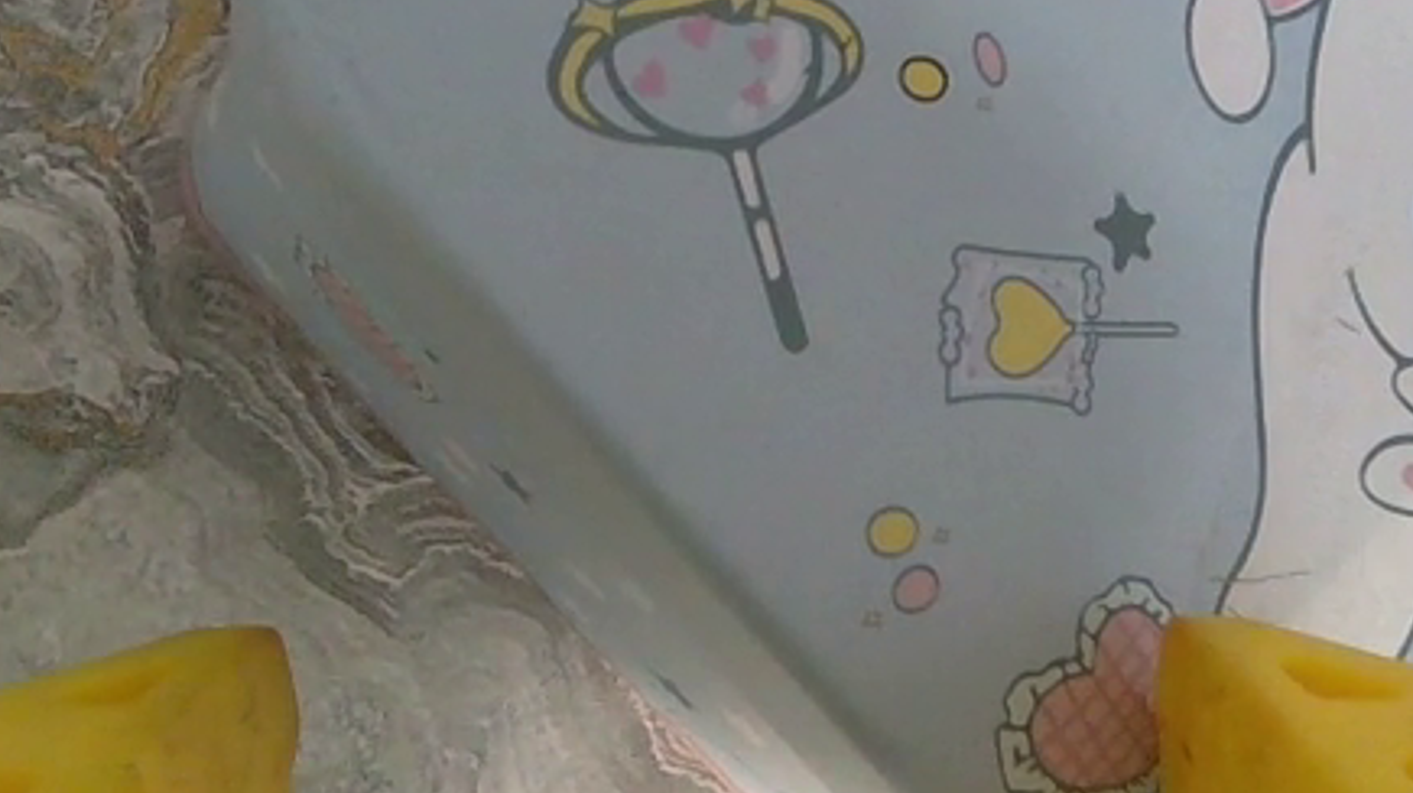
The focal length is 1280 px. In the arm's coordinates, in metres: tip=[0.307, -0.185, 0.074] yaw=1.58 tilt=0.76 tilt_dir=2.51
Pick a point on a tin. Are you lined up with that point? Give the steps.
Tin: at (940, 82)
Spot straight below the gripper: (713, 696)
Gap right in the picture ≈ 0.010 m
Gap up in the picture ≈ 0.044 m
Picture right, in the arm's axes = (cos(yaw), sin(yaw)) = (cos(1.58), sin(1.58)) = (-0.009, 1.000)
Picture up, in the arm's axes = (-sin(yaw), cos(yaw)) = (-1.000, -0.009)
Move = gap right × picture right + gap up × picture up = 0.010 × (-0.009, 1.000) + 0.044 × (-1.000, -0.009) = (-0.044, 0.010) m
Target = tip + move = (0.307, -0.185) + (-0.044, 0.010) = (0.263, -0.175) m
Distance to move = √((-0.044)² + 0.010²) = 0.045 m
Lined up (within 0.02 m)? 0.045 ≥ 0.02, so no
